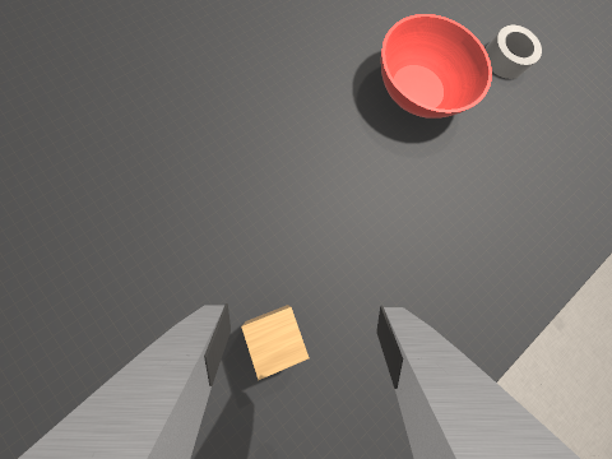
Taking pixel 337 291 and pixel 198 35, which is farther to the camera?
pixel 198 35

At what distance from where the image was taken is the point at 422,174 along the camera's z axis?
10.37 inches

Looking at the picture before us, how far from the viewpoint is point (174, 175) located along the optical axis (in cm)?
23.4

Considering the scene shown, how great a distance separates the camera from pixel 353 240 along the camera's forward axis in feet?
0.791

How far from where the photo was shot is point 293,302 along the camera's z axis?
0.733 feet

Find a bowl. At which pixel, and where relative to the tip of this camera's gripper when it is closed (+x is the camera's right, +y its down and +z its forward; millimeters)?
(434, 66), offset (131, -200, 171)

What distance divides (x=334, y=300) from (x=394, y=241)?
0.242 feet

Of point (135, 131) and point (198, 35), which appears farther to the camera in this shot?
point (198, 35)

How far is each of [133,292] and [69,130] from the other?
5.82 inches

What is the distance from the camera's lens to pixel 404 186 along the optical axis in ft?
0.847

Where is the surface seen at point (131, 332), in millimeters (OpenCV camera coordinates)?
(-128, 76, 205)

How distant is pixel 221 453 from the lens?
195 millimetres

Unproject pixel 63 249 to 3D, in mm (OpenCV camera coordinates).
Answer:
(-185, 15, 211)

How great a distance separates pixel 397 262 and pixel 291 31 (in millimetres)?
249

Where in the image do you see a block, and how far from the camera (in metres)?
(274, 342), 0.183 metres

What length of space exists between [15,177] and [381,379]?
32.8cm

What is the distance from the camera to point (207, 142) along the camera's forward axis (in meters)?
0.244

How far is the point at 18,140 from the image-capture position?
225 millimetres
